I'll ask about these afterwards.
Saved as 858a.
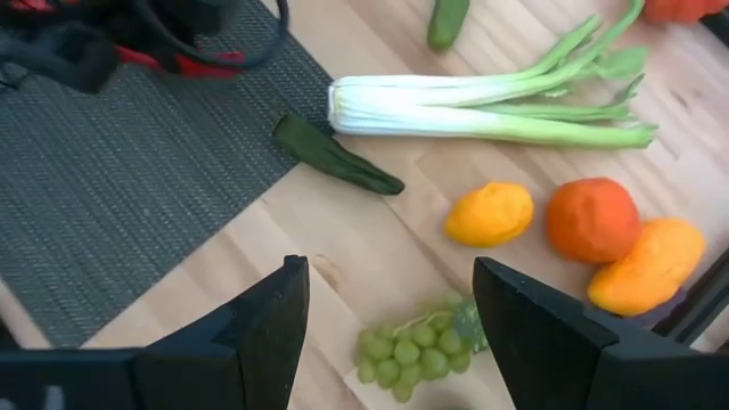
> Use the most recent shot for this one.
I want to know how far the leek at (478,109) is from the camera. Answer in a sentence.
It's about 36cm away.
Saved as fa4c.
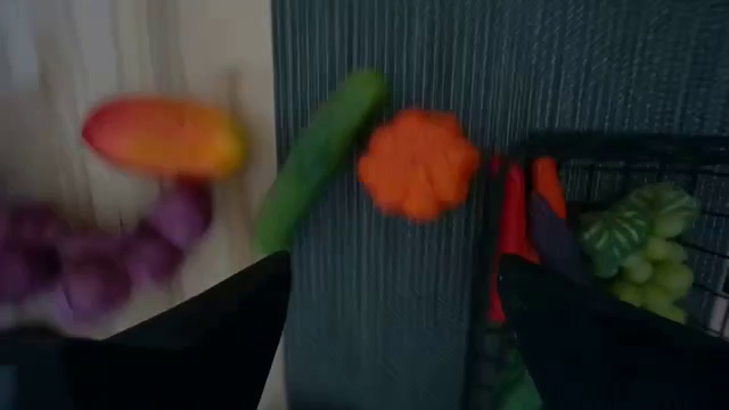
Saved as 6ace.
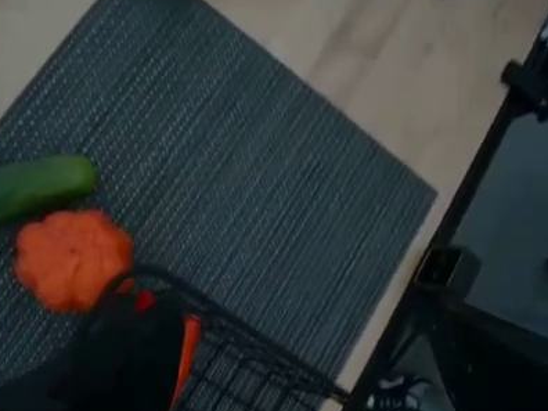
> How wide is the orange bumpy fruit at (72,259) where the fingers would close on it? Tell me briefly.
About 7cm, judging by the image.
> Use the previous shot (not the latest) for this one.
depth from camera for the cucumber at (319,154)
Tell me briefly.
Maybe 26cm.
